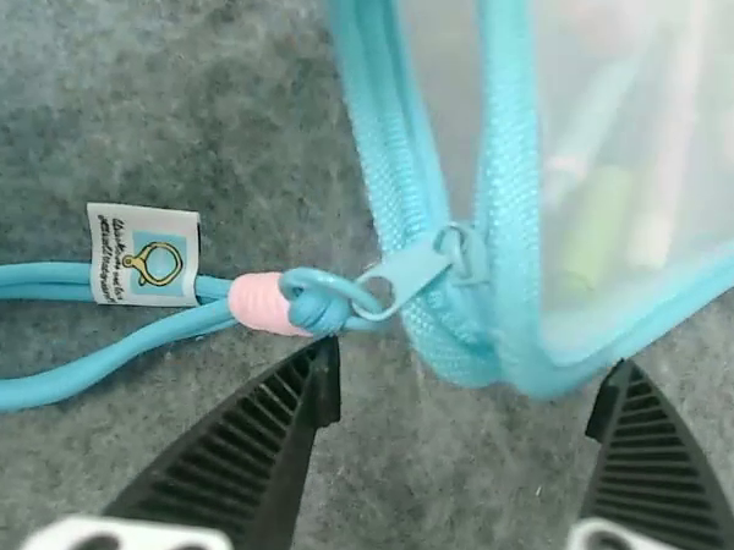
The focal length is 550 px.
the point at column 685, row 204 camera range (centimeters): 21.9
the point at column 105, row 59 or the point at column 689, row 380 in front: point at column 105, row 59
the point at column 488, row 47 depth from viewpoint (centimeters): 11.6
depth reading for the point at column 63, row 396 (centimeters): 15.5
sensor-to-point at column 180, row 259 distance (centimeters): 17.0
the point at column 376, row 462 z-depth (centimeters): 17.8
